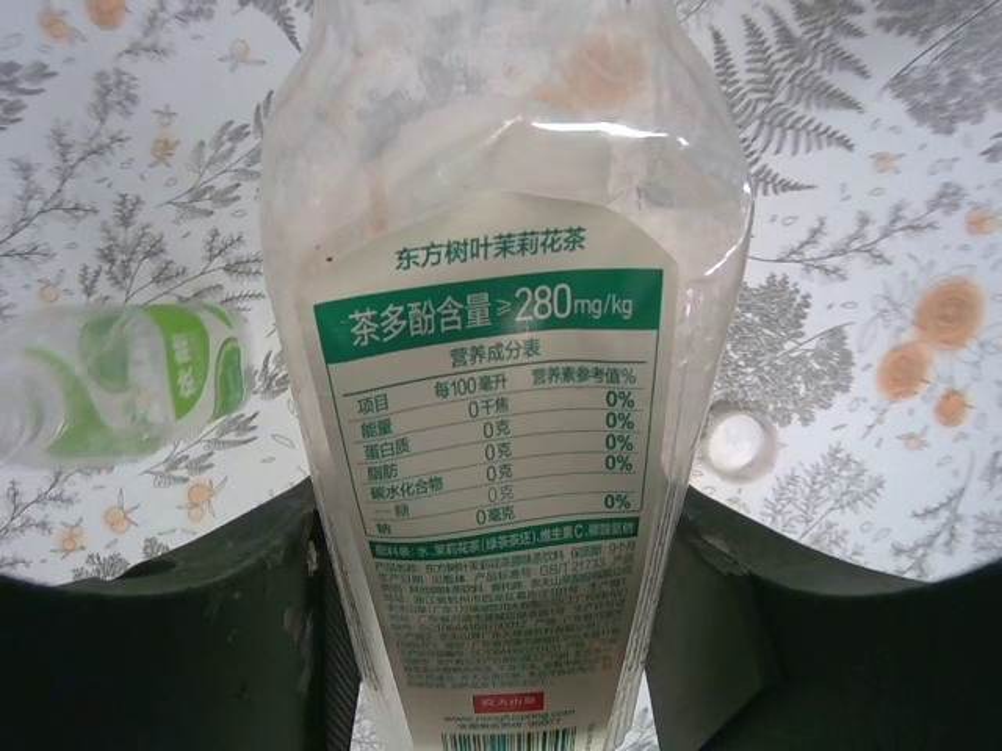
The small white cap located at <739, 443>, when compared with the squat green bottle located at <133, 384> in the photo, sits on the right.
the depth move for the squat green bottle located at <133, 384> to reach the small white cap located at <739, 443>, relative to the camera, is farther
